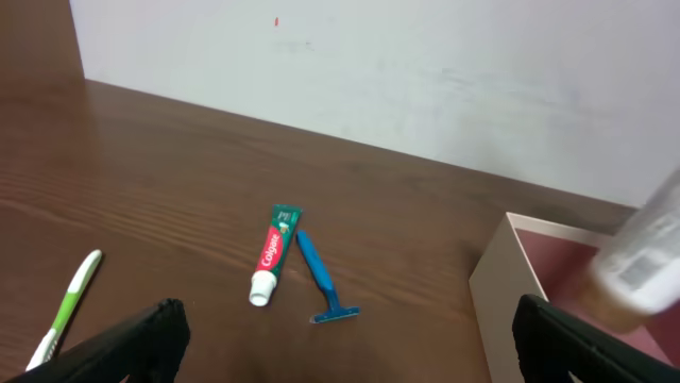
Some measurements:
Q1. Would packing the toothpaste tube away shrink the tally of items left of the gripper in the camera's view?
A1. yes

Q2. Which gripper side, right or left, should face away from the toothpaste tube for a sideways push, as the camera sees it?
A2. right

